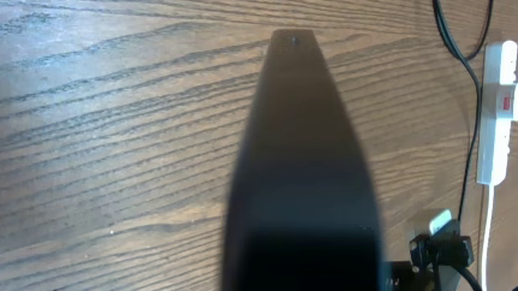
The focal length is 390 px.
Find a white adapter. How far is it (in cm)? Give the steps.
Position in the image: (508, 95)
Endpoints: (503, 179), (512, 41)
Size in pixels = sqrt((512 - 503)**2 + (179 - 41)**2) = 138 px
Actual size ~ 20.2 cm
Distance = focal length * actual size / size in pixels = 390 * 20.2 / 138 = 57.1 cm
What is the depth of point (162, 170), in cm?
25.4
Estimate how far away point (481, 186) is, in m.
0.621
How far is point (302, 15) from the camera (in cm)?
31.1
